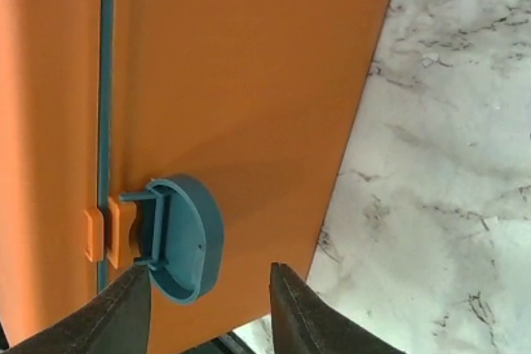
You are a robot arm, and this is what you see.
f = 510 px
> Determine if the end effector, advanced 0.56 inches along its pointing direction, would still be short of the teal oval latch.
Yep
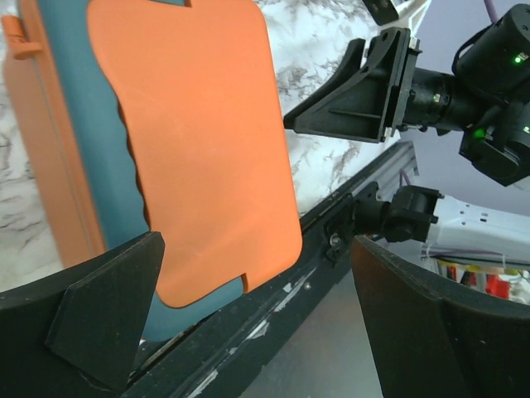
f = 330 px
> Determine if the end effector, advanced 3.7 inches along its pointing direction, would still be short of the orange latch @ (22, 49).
Nope
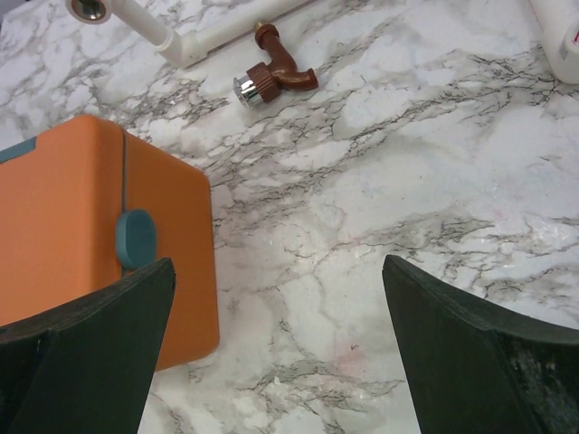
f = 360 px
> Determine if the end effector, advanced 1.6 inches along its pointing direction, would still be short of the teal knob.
Yep
